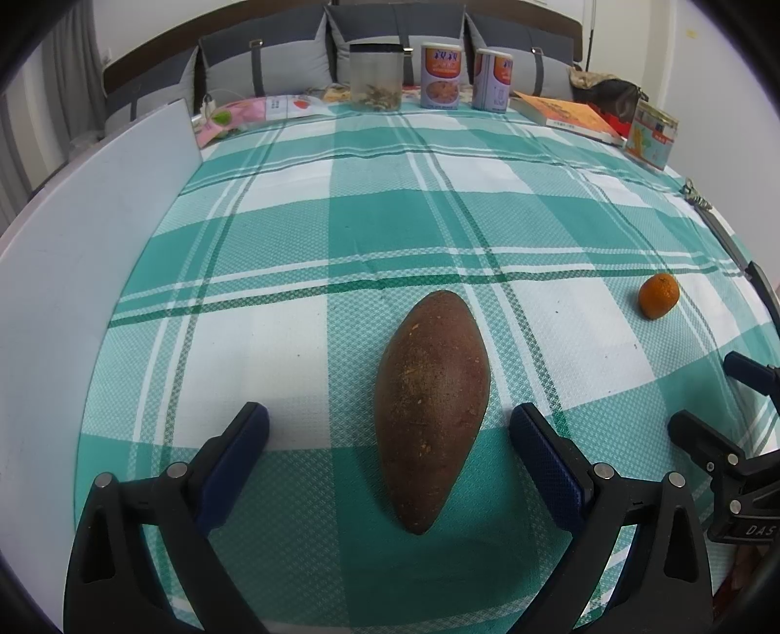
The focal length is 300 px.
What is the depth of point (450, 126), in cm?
32.6
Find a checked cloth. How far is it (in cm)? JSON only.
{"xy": [274, 283], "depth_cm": 15.7}
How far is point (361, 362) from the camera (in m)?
0.126
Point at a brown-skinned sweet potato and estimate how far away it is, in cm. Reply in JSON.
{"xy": [432, 392], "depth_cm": 8.3}
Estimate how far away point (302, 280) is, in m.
0.157
